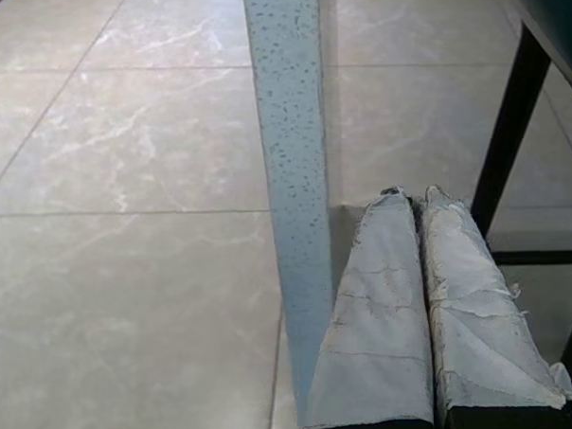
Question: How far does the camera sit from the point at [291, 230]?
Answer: 0.46 meters

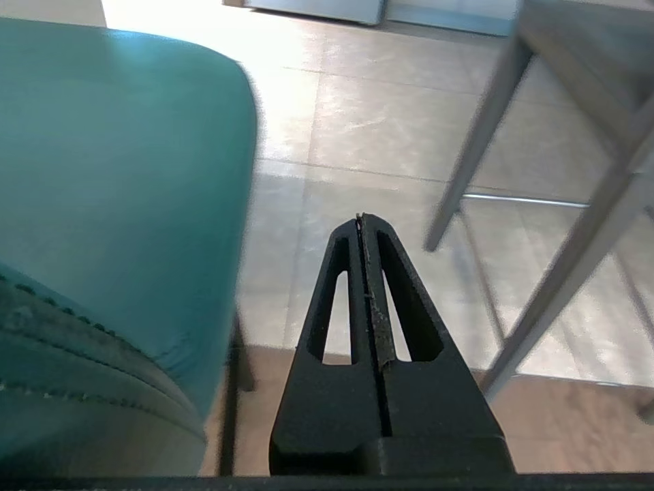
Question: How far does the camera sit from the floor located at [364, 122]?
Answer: 1.52 meters

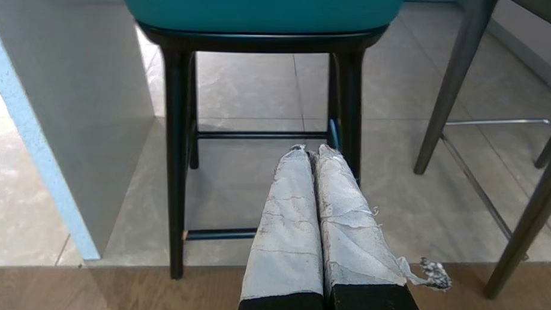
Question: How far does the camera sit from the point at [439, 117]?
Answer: 1.07 meters

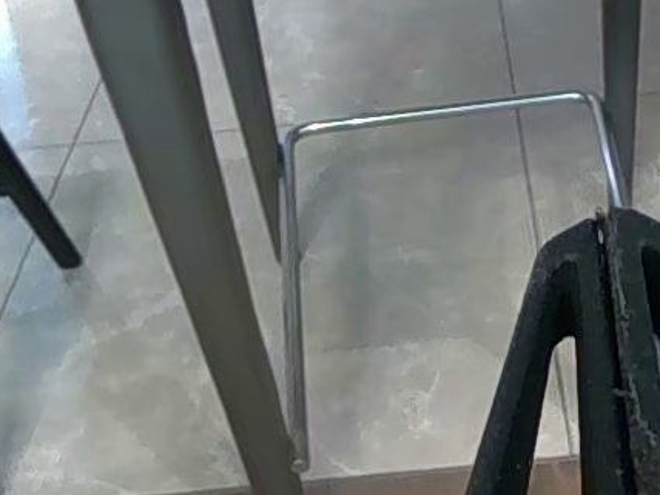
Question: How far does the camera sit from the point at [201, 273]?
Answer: 0.70 meters

